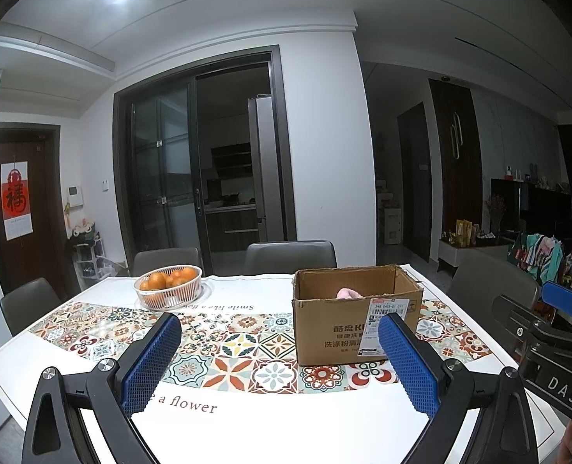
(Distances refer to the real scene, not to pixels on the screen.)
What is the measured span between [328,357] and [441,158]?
265.0cm

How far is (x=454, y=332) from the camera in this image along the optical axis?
1.380 feet

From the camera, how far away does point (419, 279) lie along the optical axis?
28.75 inches

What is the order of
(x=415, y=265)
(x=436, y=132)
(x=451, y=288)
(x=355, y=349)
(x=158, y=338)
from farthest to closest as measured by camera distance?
(x=415, y=265), (x=436, y=132), (x=451, y=288), (x=355, y=349), (x=158, y=338)

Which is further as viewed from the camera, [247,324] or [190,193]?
[190,193]

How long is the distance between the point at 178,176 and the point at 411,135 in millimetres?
3003

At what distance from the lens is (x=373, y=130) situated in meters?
3.586

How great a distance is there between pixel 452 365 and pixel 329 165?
162.6 cm

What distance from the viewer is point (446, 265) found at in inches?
88.79

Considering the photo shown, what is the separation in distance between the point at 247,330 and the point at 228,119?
364.7cm

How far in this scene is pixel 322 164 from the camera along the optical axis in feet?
5.221

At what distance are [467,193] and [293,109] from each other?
220.4cm

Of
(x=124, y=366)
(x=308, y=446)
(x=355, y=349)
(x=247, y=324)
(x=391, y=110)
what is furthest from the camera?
(x=391, y=110)

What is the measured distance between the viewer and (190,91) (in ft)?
5.315

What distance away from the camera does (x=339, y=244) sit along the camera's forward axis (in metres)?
1.694

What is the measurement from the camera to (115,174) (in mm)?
1690

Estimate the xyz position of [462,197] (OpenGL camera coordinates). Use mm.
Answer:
(2045, 432, -2217)

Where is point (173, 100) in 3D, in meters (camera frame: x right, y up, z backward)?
(-0.933, 1.134, -1.652)

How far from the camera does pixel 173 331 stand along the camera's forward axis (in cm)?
9.9

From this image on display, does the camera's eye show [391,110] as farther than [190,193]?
Yes

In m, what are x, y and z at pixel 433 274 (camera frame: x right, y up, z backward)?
(1.693, -0.456, -2.352)

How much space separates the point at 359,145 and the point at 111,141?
81.88 inches
